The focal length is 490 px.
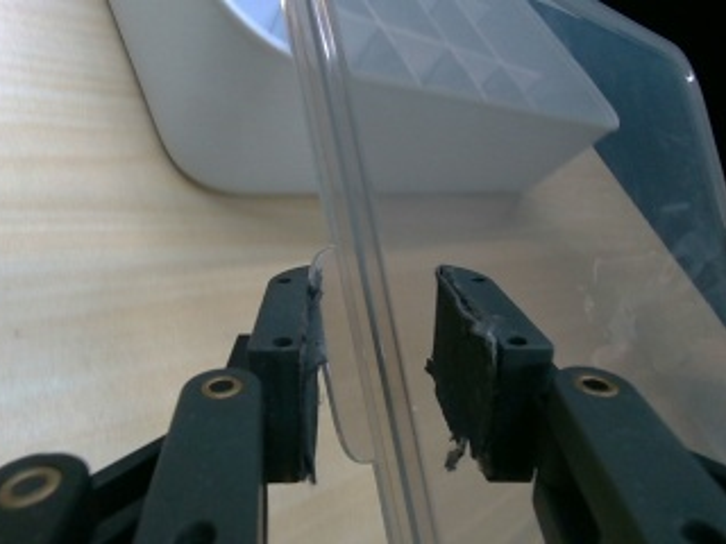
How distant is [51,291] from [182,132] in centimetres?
7.9

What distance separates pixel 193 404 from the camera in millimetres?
65

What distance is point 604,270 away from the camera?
21.7 centimetres

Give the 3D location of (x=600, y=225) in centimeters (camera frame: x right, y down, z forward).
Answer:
(10.6, -2.1, 22.5)

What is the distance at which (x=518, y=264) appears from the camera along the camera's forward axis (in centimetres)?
18.3

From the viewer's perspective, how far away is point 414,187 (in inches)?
6.36

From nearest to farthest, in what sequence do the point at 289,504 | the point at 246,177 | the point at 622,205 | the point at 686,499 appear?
1. the point at 686,499
2. the point at 289,504
3. the point at 246,177
4. the point at 622,205

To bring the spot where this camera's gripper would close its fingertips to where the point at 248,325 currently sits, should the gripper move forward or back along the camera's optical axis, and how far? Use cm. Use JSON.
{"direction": "forward", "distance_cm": 7.3}

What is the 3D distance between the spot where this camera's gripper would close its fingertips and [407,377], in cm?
2.1

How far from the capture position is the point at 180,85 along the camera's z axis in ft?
0.604

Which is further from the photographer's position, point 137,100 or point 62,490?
point 137,100

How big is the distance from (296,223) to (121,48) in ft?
0.382

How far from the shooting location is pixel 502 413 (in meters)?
0.077

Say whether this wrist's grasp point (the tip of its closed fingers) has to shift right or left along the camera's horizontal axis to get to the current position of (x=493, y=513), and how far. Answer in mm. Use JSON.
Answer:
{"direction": "right", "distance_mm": 24}

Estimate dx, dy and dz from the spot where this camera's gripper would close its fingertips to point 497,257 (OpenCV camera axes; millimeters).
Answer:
(44, -13, 64)

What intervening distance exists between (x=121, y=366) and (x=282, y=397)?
10.2cm

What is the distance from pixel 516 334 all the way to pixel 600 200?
17.9 centimetres

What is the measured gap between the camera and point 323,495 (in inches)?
6.68

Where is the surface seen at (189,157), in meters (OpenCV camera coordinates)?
(-0.071, -0.047, 0.197)

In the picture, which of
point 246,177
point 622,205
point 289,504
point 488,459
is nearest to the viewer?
point 488,459

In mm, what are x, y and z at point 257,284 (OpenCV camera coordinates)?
(-44, 5, 201)

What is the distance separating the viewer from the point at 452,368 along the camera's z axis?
93 mm

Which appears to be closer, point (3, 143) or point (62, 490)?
point (62, 490)

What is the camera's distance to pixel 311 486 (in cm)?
16.9

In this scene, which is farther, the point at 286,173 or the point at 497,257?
the point at 286,173

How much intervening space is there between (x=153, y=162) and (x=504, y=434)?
0.180 m

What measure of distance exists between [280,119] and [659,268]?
196 mm
